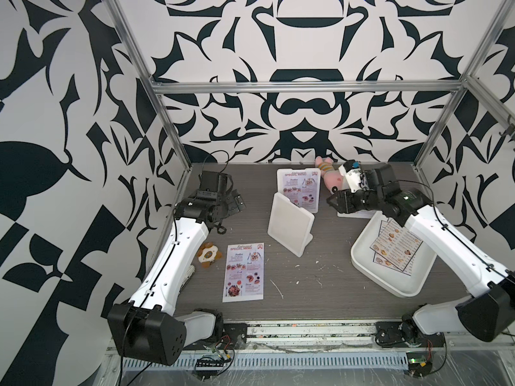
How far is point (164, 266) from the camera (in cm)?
44.1
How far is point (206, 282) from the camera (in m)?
0.864
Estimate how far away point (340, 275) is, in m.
0.879
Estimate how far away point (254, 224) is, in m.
0.970
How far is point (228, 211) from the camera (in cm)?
70.2
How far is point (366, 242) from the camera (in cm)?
94.8
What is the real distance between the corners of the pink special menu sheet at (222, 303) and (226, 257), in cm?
15.5
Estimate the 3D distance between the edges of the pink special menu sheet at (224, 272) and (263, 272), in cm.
14.3
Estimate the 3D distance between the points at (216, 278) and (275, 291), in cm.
21.6
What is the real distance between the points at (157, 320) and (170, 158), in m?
0.908
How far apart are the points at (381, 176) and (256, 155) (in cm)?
78.5
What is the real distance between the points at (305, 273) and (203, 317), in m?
0.385
